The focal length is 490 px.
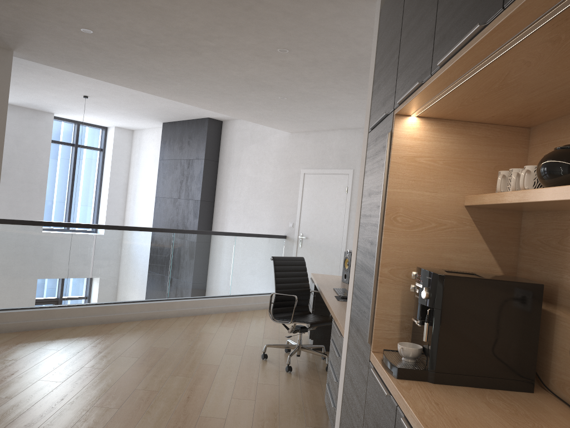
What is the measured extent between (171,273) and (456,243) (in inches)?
184

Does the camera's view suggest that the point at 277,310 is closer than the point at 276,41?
No

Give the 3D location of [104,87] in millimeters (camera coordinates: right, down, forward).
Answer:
(-2622, -1838, 7165)

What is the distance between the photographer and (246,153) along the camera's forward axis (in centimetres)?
843

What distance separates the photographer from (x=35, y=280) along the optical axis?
16.6 ft

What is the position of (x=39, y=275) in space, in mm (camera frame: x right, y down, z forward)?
(-2527, 634, 5087)

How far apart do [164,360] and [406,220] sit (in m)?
3.10

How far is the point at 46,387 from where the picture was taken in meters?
3.55

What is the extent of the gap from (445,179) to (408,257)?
369 millimetres

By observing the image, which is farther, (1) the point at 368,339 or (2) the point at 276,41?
(2) the point at 276,41

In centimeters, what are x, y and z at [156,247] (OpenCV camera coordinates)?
(-158, 41, 604)

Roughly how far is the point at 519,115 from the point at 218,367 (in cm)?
337

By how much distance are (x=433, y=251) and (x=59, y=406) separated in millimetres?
2648

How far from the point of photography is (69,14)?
11.8 feet

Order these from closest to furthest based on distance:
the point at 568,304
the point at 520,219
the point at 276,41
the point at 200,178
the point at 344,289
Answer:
the point at 568,304
the point at 520,219
the point at 276,41
the point at 344,289
the point at 200,178

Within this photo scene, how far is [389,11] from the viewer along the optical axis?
2470 mm

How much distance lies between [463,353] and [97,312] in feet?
15.2

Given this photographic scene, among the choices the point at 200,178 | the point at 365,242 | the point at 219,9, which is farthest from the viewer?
the point at 200,178

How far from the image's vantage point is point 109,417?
316 cm

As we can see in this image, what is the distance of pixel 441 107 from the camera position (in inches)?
76.2

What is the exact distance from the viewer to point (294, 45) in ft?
12.4

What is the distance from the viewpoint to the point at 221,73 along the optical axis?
476cm

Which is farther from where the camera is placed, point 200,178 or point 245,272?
point 200,178
